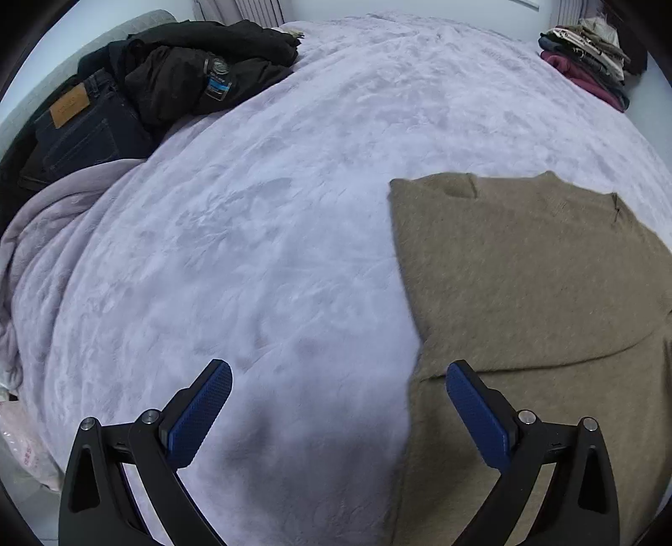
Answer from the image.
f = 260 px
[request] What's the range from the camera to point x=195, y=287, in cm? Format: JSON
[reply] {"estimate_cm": 21.5}
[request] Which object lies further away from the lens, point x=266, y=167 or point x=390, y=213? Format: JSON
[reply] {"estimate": "point x=266, y=167"}
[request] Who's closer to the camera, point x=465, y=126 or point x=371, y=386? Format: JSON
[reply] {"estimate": "point x=371, y=386"}
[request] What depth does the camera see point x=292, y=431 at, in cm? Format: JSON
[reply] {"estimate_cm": 15.4}
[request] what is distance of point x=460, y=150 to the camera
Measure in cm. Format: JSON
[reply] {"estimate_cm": 23.0}
